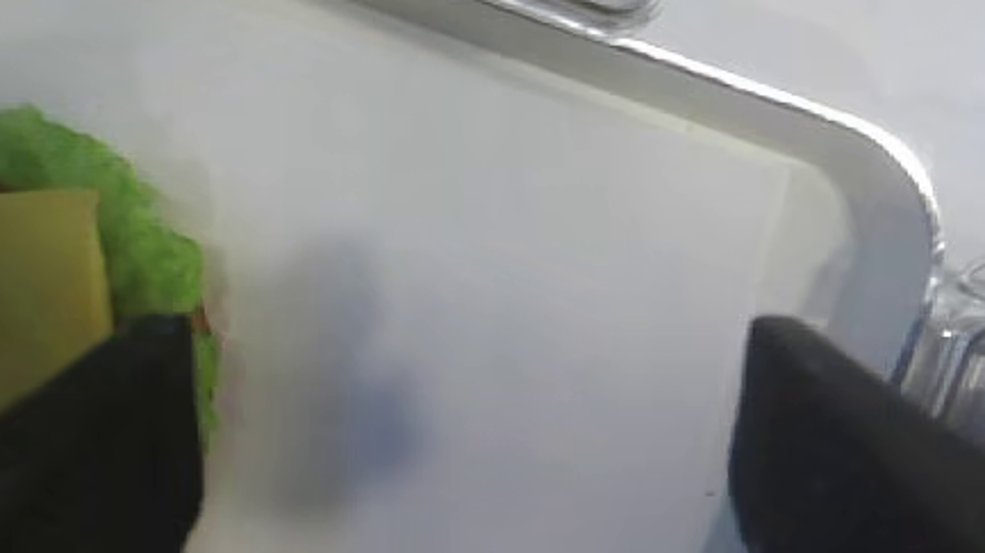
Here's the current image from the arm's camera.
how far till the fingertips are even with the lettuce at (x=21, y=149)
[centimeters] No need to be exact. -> roughly 13 cm
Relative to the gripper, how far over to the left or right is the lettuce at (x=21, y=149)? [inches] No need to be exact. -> 4 in to the left
